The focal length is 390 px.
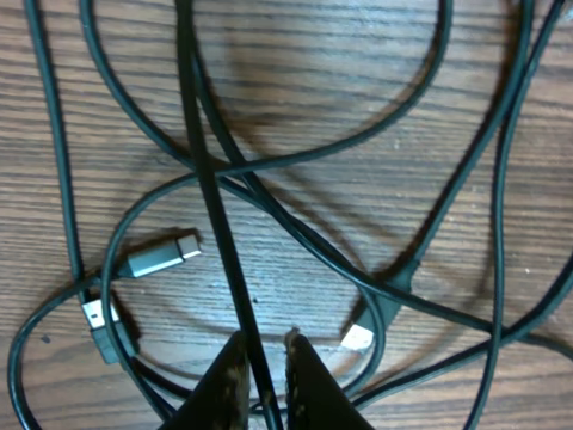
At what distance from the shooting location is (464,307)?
16.9 centimetres

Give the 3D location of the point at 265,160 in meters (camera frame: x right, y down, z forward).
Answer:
(-0.008, -0.020, 0.141)

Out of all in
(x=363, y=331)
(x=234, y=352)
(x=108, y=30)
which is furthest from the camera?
(x=363, y=331)

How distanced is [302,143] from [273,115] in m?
0.01

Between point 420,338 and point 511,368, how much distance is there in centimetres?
4.8

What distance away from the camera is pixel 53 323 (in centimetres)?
16.9

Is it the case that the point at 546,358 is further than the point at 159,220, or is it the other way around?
the point at 546,358

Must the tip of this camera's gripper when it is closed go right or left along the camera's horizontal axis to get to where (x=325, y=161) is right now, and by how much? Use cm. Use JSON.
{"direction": "right", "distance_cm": 1.8}

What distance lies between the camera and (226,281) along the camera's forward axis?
6.39 inches

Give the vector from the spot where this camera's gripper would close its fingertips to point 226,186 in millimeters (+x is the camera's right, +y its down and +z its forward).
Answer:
(-18, -44, 50)

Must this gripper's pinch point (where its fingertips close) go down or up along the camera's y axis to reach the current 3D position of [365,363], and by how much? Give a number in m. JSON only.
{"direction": "down", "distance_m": 0.034}

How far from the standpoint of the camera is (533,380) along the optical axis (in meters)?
0.18

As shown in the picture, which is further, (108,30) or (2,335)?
(2,335)

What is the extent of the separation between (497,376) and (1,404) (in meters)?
0.24

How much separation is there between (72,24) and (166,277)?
9.9 centimetres

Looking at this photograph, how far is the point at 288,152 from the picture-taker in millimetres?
143

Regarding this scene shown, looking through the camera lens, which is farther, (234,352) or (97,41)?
(97,41)

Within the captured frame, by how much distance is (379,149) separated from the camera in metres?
0.14

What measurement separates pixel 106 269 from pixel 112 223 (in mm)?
19

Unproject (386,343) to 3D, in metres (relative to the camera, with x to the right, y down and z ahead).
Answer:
(0.045, 0.058, 0.175)

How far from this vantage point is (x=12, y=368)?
0.17 metres

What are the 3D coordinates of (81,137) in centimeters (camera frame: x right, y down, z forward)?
(-7.5, -2.8, 13.9)

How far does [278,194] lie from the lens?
0.487 feet

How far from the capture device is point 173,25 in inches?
4.96

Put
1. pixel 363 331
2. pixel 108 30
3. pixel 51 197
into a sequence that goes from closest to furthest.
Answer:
pixel 108 30 < pixel 51 197 < pixel 363 331

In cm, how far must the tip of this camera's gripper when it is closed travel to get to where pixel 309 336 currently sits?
8.2

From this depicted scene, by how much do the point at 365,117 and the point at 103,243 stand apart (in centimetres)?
11.3
